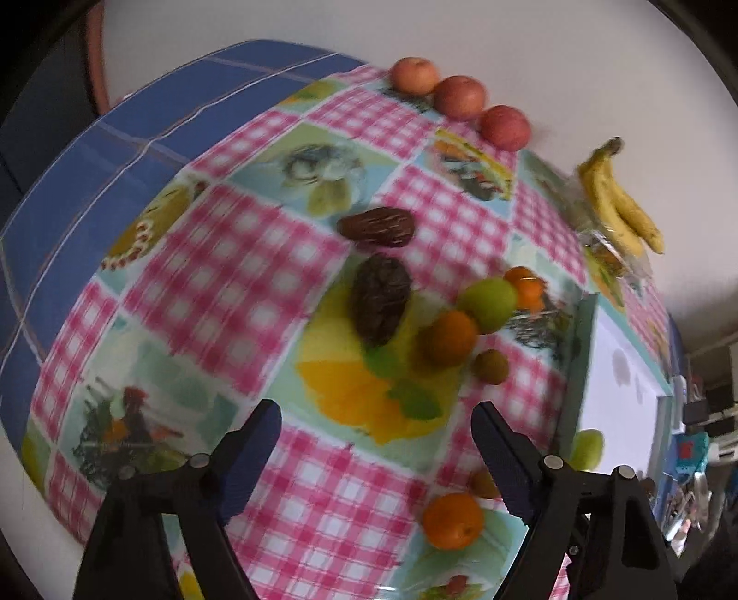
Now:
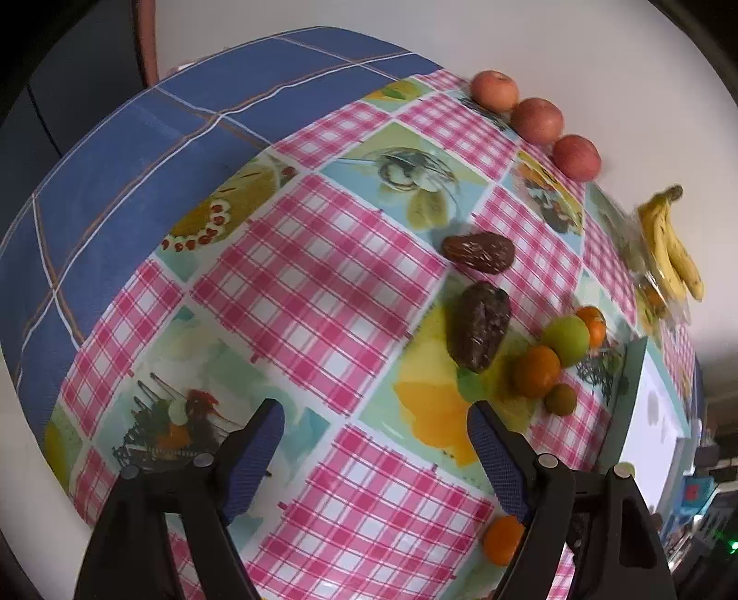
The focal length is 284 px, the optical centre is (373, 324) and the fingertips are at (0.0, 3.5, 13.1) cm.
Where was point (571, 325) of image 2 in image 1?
[491, 287]
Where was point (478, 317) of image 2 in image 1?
[368, 288]
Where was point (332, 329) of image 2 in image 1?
[235, 319]
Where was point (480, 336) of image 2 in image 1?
[375, 307]
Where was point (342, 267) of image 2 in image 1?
[245, 261]
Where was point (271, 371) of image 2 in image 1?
[186, 363]
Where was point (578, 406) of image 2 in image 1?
[520, 373]
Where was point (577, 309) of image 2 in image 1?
[505, 272]
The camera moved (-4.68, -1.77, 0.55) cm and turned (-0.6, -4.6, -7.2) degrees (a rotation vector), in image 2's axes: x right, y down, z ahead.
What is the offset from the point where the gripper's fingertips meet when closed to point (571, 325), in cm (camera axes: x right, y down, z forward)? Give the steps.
Same point in image 1: (491, 287)
Lens distortion: too large to triangulate
Depth by eye ≈ 16.8 cm
Right of the camera ≈ 14.2 cm
Down from the camera ≈ 0.0 cm
Offset = (right, down, depth) - fingertips = (14.2, 0.0, 16.8) - (0.0, 3.5, 13.1) = (14.2, -3.5, 3.7) cm
Between the fingers? no
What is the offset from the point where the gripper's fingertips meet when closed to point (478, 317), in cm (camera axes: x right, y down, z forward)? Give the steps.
Same point in image 1: (368, 288)
Lens distortion: small
Corrected for the turn = (368, 288) rotated by (0.6, 4.6, 7.2) degrees = (396, 286)
Disparity in x = 396 - 478 = -82 px
Pixels from centre = 396 - 373 = 23 px
Depth = (focal length · move right - pixels from centre · move ahead) / disparity = (284 · (-4.68) - 23 · 0.55) / (-82) = (-1329.12 - 12.65) / (-82) = -1341.77 / (-82) = 16.4 cm
Right of the camera ≈ 6.3 cm
Down from the camera ≈ -0.4 cm
Offset = (right, down, depth) - fingertips = (6.3, -0.4, 16.4) - (0.0, 3.5, 13.1) = (6.3, -3.9, 3.3) cm
Between the fingers? no
